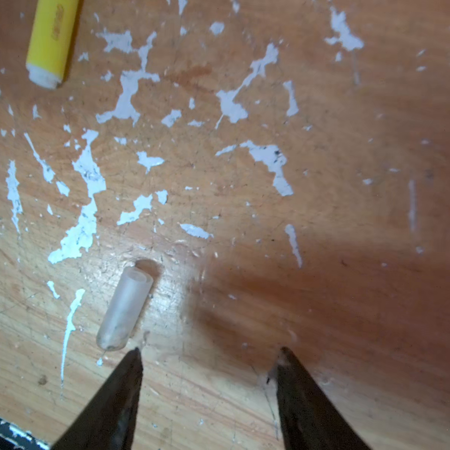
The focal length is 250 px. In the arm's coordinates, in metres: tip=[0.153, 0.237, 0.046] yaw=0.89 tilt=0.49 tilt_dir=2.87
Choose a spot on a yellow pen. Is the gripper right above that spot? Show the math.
Yellow pen: at (53, 24)
Where the gripper would land: (219, 325)
Offset right in the picture ≈ -0.077 m
Offset up in the picture ≈ 0.137 m
Picture right, in the arm's axes = (cos(yaw), sin(yaw)) = (cos(0.89), sin(0.89)) = (0.629, 0.777)
Picture up, in the arm's axes = (-sin(yaw), cos(yaw)) = (-0.777, 0.629)
Move = offset right · picture right + offset up · picture up = -0.077 · (0.629, 0.777) + 0.137 · (-0.777, 0.629) = (-0.155, 0.026) m
New position = tip + move = (0.153, 0.237) + (-0.155, 0.026) = (-0.002, 0.263) m
Length of the move = √((-0.155)² + 0.026²) = 0.157 m
Lined up (within 0.02 m)? 0.157 ≥ 0.02, so no
